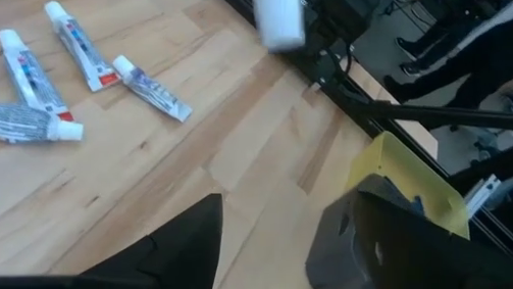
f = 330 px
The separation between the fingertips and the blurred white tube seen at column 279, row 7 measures 0.068 meters.
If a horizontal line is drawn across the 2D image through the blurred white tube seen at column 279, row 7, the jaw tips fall below it.
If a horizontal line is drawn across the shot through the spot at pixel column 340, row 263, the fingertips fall above it.
